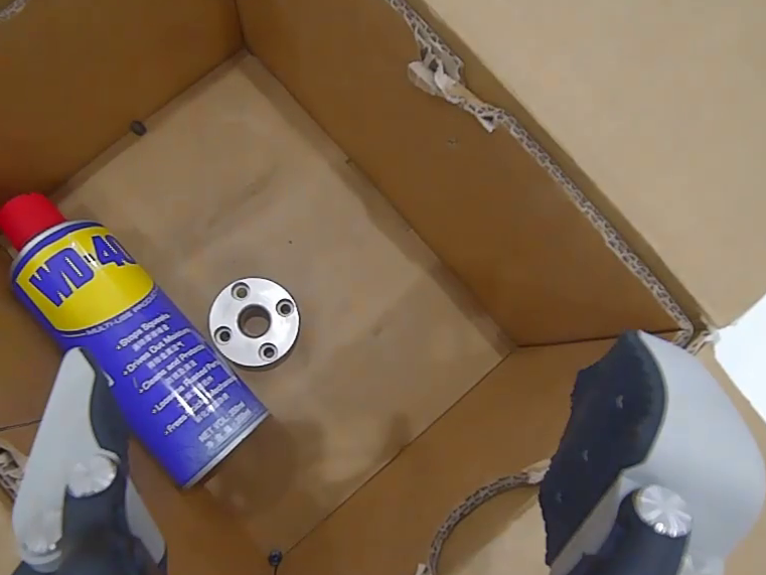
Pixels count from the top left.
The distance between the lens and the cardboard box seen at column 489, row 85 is 183 millimeters.
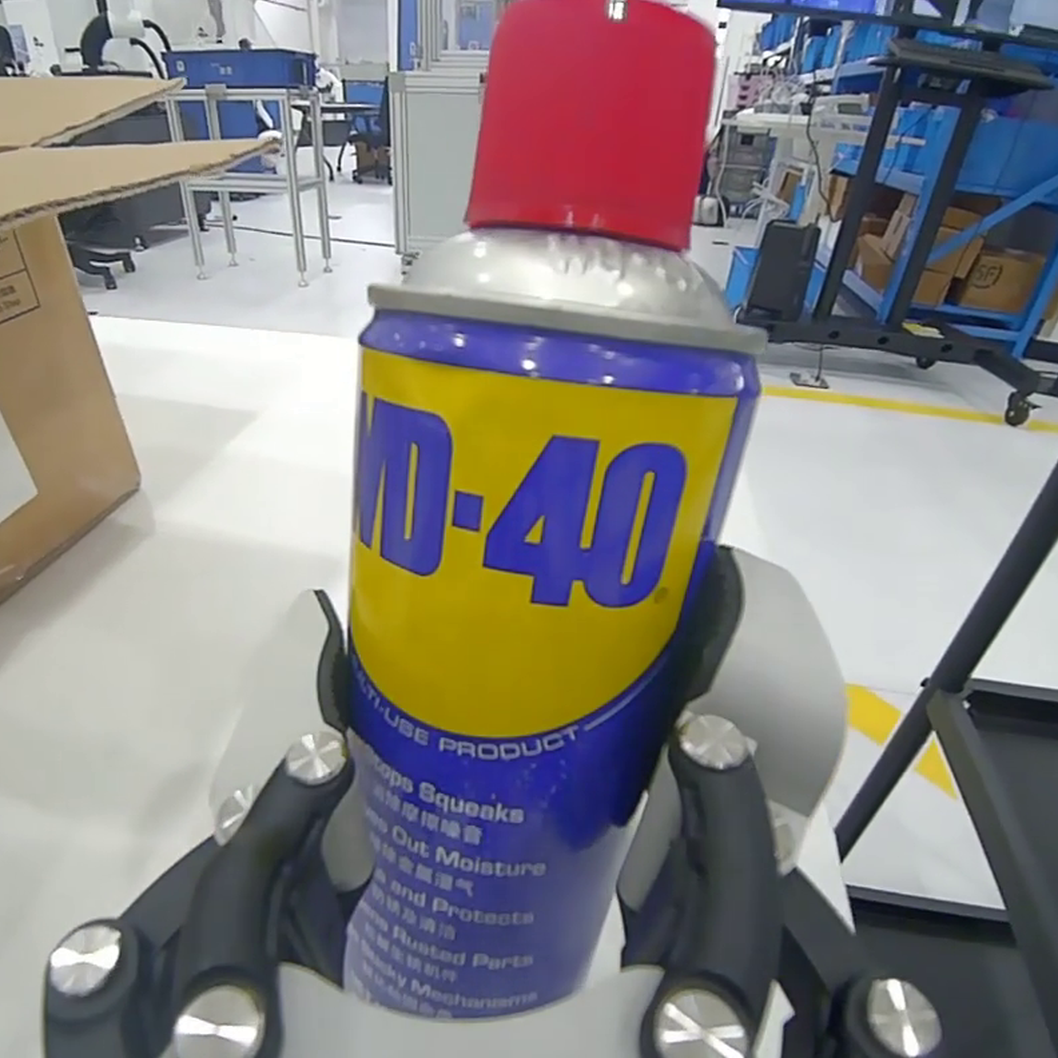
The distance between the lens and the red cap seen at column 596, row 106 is 77 millimeters.
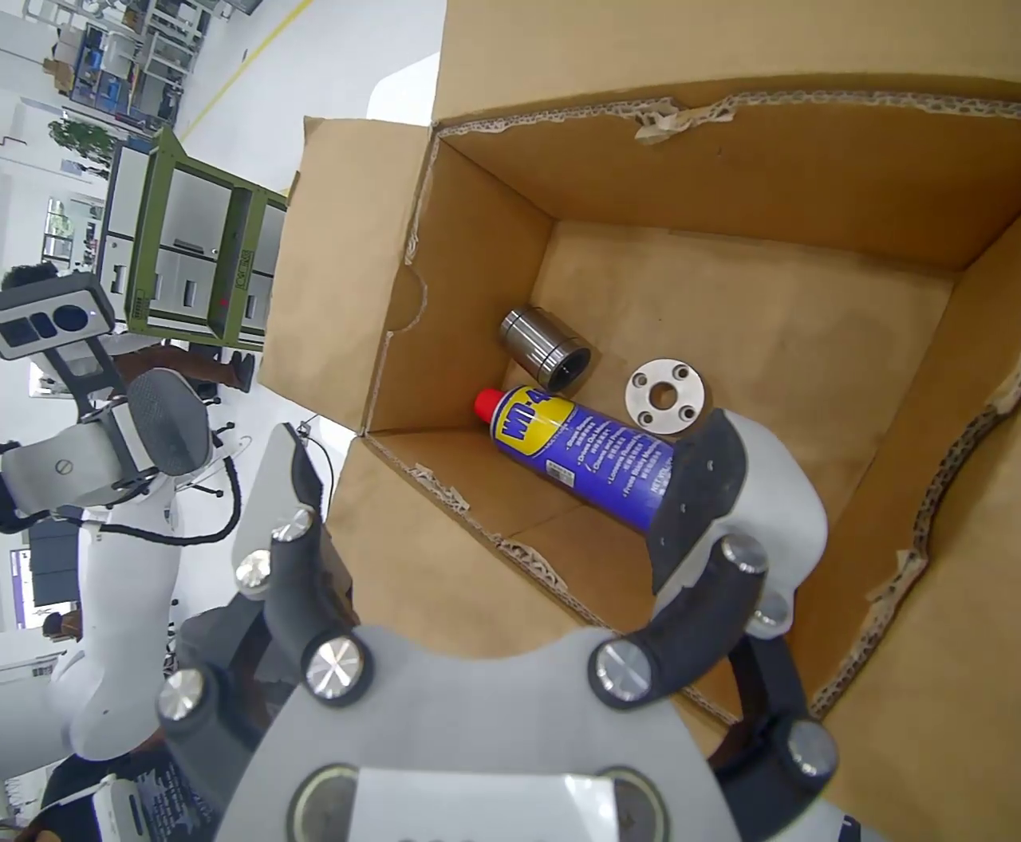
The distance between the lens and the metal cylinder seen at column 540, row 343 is 316 millimeters.
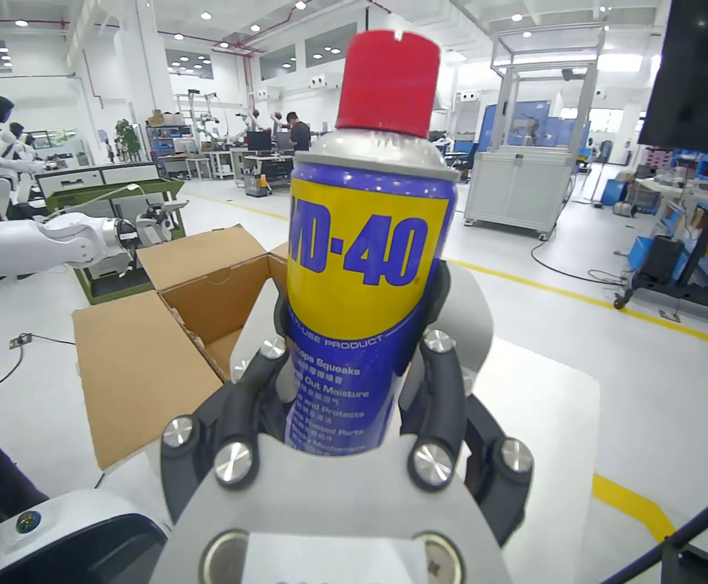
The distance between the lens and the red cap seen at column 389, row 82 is 79 millimeters.
